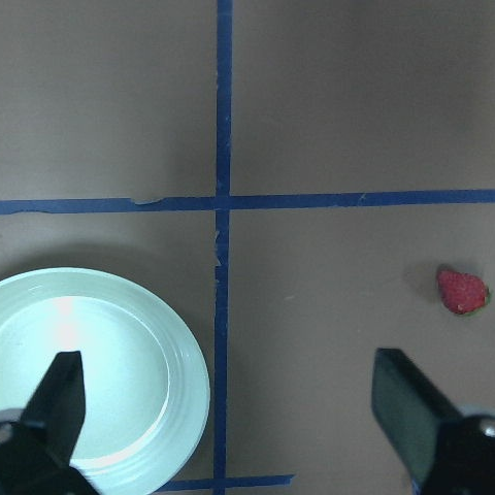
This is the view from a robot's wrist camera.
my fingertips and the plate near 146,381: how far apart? 21.7 centimetres
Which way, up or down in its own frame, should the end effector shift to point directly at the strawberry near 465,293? down
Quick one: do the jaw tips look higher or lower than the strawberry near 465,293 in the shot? lower
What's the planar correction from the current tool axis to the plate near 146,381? left by 5.0 centimetres; down by 10.3 centimetres
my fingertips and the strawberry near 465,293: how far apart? 25.7 centimetres
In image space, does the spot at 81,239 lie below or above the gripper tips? above
